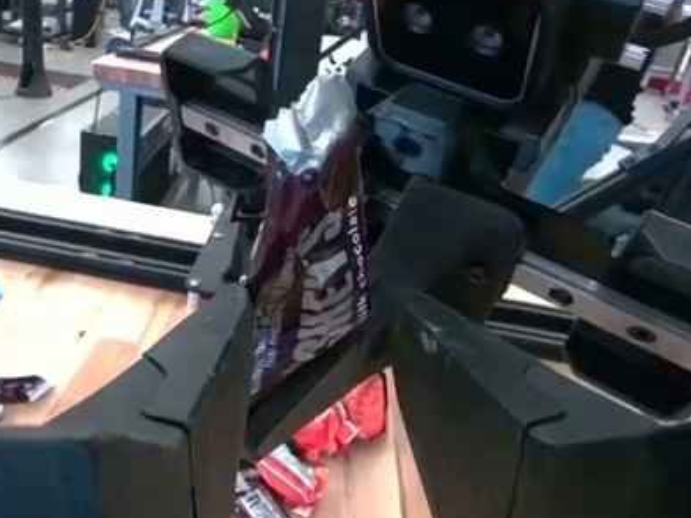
(1) Sideways move to line up with the dark brown wrapped candy seen at (x=308, y=274), please. (Unit: meters)
Solution: 0.004 to the left
(2) how far ahead along the gripper direction is the dark brown wrapped candy seen at (x=308, y=274)
(Unit: meters)
Solution: 0.007
